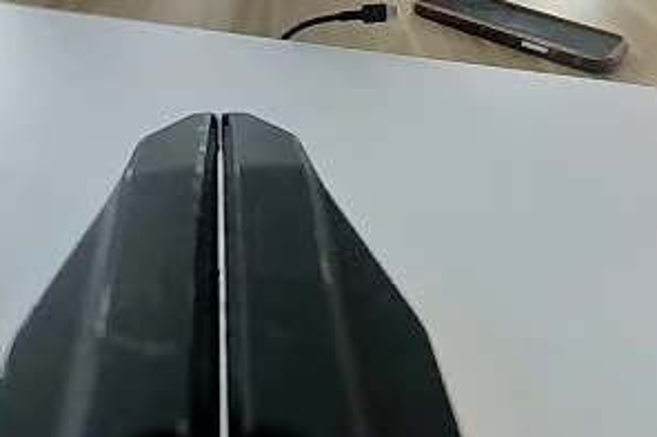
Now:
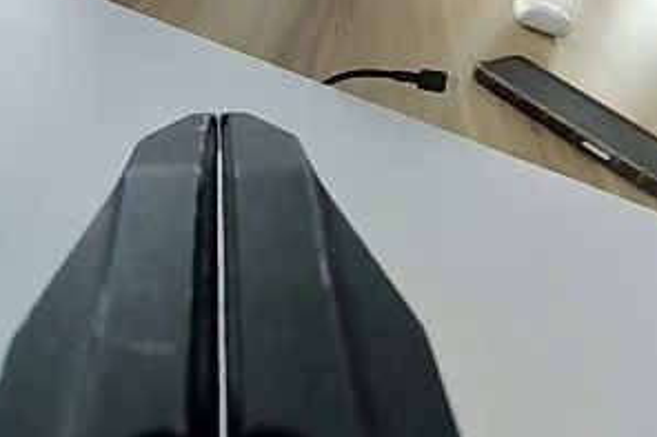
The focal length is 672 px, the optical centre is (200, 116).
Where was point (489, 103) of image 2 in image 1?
[432, 30]
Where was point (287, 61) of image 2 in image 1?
[243, 27]
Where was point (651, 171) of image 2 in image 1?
[585, 53]
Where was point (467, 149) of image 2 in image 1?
[419, 68]
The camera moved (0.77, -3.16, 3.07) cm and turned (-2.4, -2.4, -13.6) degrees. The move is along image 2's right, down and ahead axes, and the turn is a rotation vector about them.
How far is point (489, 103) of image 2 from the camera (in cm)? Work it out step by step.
Match in image 1: (432, 30)
Lens distortion: small
Without the rotation = (432, 30) rotated by (2.4, 2.4, 13.6) degrees = (482, 62)
Parallax in y = 62 − 103 = -41 px
Pixels from centre = 62 − 116 = -54 px
Depth = (focal length × move down − pixels from centre × move ahead) ÷ parallax = (672 × (-3.16) − (-54) × 3.07) ÷ (-41) = (-2123.52 − (-165.78)) ÷ (-41) = -1957.74 ÷ (-41) = 47.7 cm
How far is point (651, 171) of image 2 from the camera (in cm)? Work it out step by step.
Match in image 1: (585, 53)
Lens distortion: small
Without the rotation = (585, 53) rotated by (2.4, 2.4, 13.6) degrees = (631, 121)
Parallax in y = 121 − 171 = -50 px
Pixels from centre = 121 − 116 = 5 px
Depth = (focal length × move down − pixels from centre × move ahead) ÷ parallax = (672 × (-3.16) − 5 × 3.07) ÷ (-50) = (-2123.52 − 15.35) ÷ (-50) = -2138.87 ÷ (-50) = 42.8 cm
